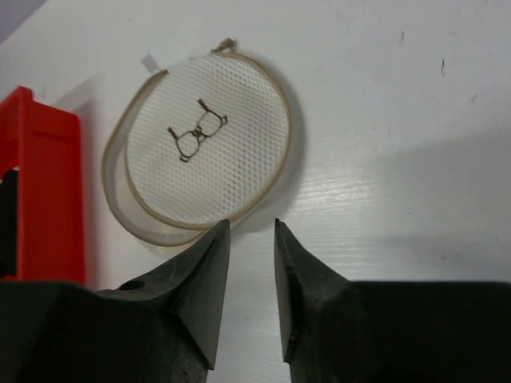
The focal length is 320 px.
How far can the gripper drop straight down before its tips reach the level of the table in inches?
4.1 inches
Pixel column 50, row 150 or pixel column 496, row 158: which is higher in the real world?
pixel column 50, row 150
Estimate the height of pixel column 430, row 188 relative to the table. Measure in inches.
0.0 inches
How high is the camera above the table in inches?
9.0 inches
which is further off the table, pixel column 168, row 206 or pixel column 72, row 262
pixel column 168, row 206
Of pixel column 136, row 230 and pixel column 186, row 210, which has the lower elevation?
pixel column 186, row 210
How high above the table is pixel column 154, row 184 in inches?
1.8 inches
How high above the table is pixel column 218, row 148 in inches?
1.3 inches
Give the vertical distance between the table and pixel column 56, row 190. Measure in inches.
1.5 inches
